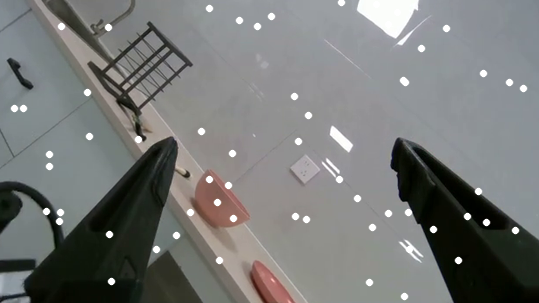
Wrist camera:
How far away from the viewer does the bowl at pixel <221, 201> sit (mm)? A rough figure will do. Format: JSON {"result_mm": 561}
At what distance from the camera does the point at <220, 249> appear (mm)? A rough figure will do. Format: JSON {"result_mm": 518}
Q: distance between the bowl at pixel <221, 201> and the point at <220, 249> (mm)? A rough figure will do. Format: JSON {"result_mm": 91}
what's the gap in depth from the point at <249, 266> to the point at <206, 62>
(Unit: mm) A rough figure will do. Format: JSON {"result_mm": 745}
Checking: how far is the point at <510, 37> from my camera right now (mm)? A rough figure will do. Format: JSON {"result_mm": 1161}
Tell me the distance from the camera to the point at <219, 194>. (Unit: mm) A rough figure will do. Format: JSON {"result_mm": 563}
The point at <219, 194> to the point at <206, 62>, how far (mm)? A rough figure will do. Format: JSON {"result_mm": 963}
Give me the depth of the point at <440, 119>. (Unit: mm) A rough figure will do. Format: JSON {"result_mm": 1099}
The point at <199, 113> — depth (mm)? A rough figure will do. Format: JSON {"result_mm": 1270}
